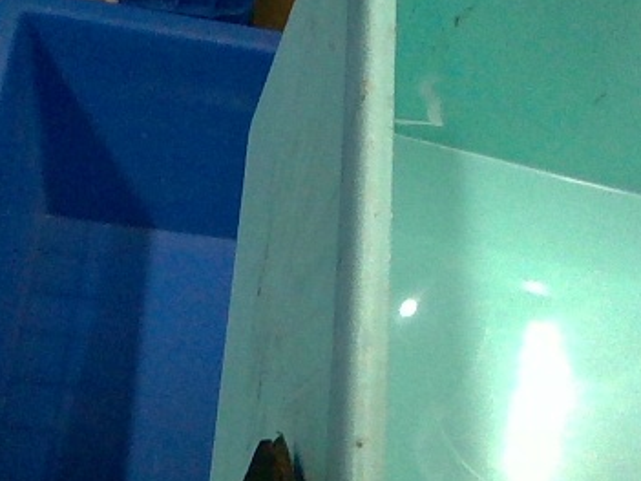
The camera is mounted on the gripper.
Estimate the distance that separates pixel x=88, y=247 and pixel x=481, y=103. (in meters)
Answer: About 0.389 m apart.
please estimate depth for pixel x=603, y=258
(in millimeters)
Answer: That's 214 mm.
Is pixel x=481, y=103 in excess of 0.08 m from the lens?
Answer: Yes.
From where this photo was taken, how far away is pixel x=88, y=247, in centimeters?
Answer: Around 52.0 cm.
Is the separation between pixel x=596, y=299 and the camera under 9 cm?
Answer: No.
